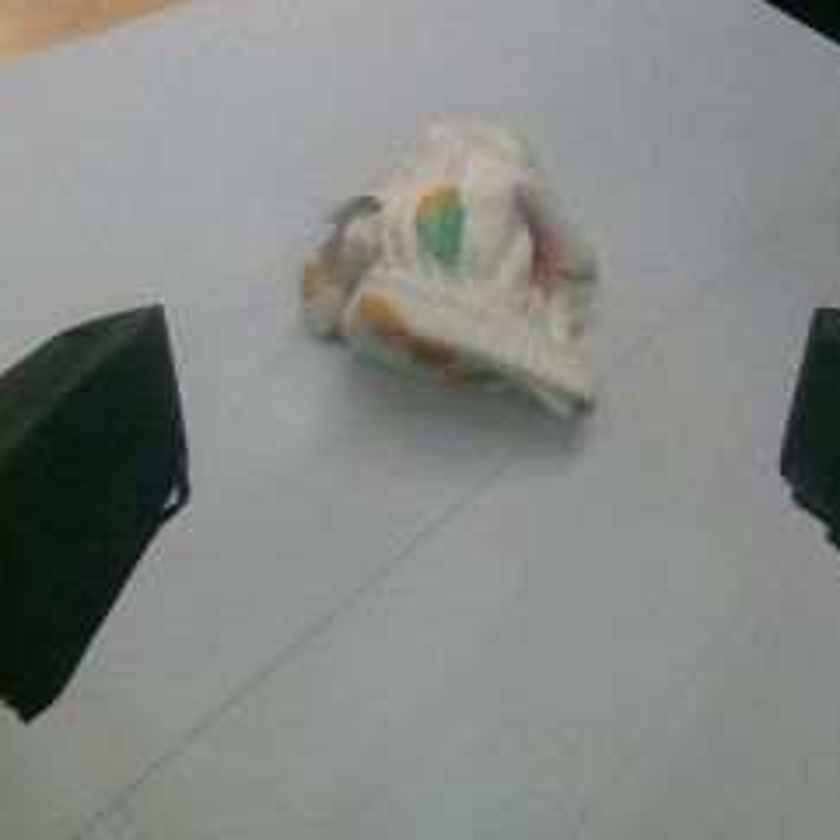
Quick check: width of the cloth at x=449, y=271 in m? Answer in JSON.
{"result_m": 0.101}

